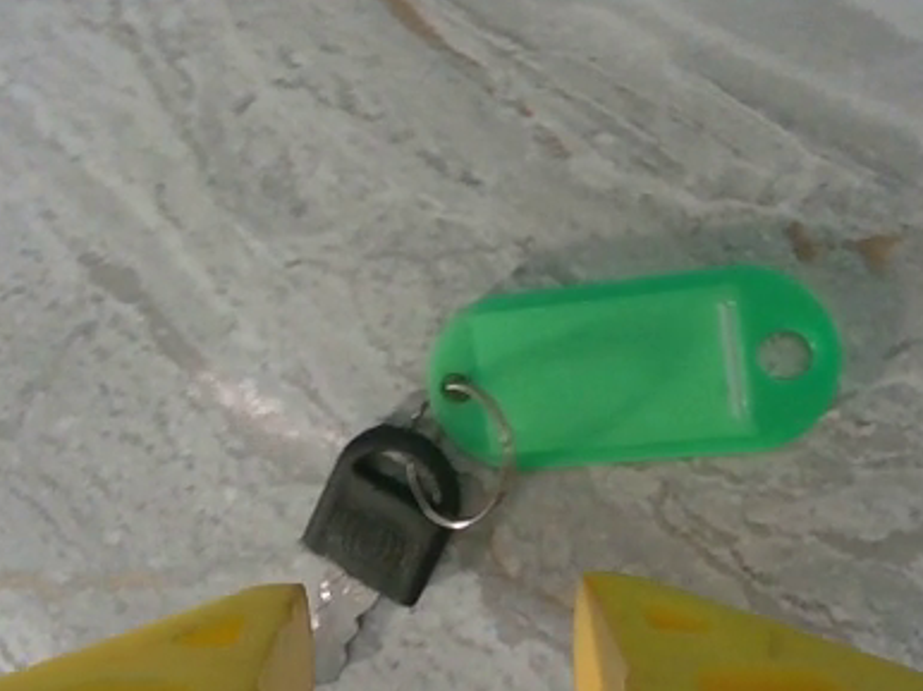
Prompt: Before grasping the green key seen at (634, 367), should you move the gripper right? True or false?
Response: true

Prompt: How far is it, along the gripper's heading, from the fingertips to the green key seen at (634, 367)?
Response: Roughly 2.6 centimeters ahead of the tips.

